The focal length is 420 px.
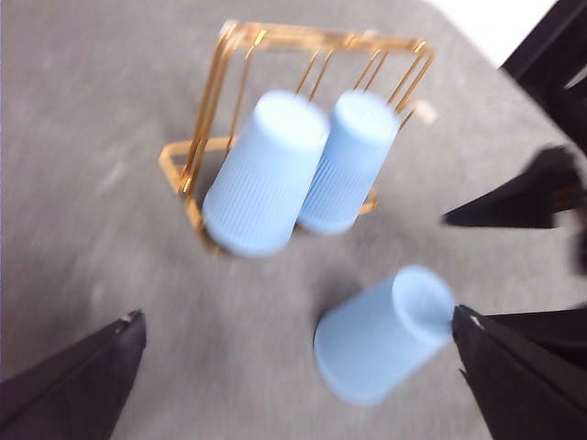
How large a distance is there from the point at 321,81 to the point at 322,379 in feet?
1.434

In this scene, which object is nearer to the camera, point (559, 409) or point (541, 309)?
point (559, 409)

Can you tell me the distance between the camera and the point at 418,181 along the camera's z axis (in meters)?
0.574

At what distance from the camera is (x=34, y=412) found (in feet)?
0.259

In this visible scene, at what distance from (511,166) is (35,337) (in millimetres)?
694

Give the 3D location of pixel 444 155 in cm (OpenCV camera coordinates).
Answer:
(22.0, -10.0, 63.8)

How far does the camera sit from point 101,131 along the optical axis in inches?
16.28

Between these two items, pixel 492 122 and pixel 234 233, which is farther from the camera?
pixel 492 122

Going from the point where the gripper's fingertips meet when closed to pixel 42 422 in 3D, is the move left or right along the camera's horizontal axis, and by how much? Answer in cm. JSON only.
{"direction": "left", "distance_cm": 5.1}

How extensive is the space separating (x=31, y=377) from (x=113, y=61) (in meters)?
0.471

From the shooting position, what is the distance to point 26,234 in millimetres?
328

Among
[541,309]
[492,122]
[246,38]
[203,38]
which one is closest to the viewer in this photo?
[246,38]

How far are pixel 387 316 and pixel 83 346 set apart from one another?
229 mm

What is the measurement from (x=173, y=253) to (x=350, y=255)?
0.606ft

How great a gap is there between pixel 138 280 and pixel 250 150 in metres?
0.146

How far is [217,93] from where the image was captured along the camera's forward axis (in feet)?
1.041

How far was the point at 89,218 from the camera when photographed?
0.356 meters

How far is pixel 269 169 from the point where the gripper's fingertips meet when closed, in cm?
18.7

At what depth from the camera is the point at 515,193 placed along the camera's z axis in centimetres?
25.8

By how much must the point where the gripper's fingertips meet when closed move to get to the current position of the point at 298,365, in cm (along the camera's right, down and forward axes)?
(-0.3, 9.3, 23.1)

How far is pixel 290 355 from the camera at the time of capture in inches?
14.03

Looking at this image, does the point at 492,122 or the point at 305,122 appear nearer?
the point at 305,122

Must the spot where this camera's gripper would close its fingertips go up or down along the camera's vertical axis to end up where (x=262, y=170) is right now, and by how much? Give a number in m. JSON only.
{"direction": "up", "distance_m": 0.066}

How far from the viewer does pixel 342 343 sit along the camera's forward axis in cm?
33.3

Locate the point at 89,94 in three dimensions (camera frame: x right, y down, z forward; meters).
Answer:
(-0.219, -0.131, 0.434)

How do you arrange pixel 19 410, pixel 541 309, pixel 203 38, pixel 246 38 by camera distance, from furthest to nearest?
pixel 203 38, pixel 541 309, pixel 246 38, pixel 19 410

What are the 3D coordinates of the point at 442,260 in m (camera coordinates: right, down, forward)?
(0.170, 0.048, 0.499)
